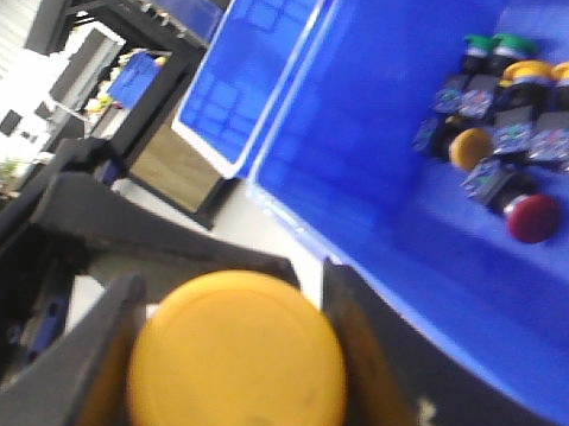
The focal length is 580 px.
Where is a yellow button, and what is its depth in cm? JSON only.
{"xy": [239, 370], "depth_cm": 9.6}
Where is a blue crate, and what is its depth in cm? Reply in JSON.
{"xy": [246, 70], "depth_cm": 98.9}
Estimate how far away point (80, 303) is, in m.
0.185
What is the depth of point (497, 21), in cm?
57.5
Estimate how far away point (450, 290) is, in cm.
47.6
